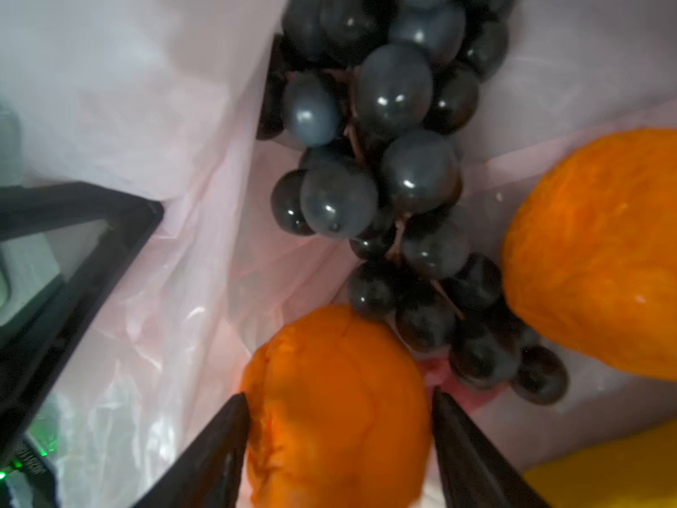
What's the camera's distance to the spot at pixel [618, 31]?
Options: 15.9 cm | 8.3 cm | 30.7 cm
8.3 cm

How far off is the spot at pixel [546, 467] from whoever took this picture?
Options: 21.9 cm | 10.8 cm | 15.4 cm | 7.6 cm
10.8 cm

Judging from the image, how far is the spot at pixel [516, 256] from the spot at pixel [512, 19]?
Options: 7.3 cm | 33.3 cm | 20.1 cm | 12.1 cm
7.3 cm

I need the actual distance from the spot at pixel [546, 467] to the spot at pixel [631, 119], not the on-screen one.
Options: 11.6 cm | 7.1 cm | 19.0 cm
11.6 cm

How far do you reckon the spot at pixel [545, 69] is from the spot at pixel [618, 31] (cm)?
2.0 cm.

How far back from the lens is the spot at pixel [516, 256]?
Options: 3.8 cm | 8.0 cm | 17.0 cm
8.0 cm

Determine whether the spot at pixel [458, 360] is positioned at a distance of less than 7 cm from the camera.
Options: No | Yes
No

